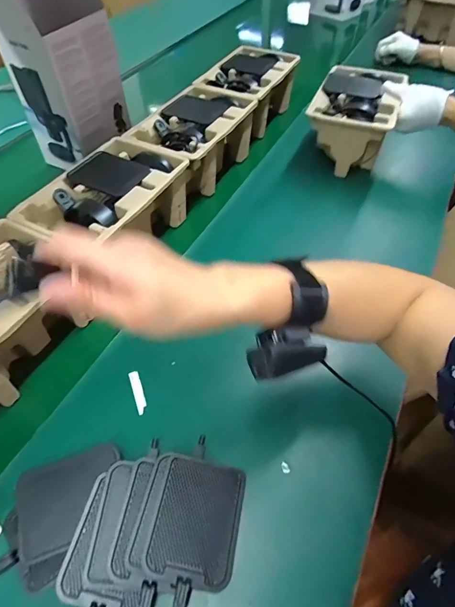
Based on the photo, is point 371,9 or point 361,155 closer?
point 361,155

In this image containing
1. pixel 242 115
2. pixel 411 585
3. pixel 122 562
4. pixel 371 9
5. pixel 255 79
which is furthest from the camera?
pixel 371 9

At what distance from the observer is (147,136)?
0.607 meters

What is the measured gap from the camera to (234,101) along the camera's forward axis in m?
0.683

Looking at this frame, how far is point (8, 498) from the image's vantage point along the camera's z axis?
349 millimetres

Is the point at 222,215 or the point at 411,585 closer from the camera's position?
the point at 411,585

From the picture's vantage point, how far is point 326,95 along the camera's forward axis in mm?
644

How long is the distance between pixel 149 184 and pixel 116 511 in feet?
1.311

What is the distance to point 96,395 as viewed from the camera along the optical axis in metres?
0.436

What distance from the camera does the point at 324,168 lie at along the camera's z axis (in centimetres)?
67.3

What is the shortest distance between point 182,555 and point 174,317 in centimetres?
22.5

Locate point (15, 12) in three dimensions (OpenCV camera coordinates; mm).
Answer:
(-301, -412, 514)

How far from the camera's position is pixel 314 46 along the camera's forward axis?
4.717 feet

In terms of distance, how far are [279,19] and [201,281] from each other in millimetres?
1938

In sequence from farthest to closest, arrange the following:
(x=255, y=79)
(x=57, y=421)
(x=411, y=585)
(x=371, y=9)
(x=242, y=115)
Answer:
1. (x=371, y=9)
2. (x=255, y=79)
3. (x=242, y=115)
4. (x=57, y=421)
5. (x=411, y=585)

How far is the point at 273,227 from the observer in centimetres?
72.0

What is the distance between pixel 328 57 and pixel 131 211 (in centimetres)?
134.5

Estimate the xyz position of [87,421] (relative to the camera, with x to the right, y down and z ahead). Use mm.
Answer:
(-163, 137, 421)

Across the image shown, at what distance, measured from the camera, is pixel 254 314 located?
25.9cm

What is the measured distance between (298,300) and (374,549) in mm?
339

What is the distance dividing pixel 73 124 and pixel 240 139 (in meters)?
0.297

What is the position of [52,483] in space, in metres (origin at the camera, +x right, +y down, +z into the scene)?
(-0.181, 0.186, 0.374)

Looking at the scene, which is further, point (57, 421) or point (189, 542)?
point (57, 421)
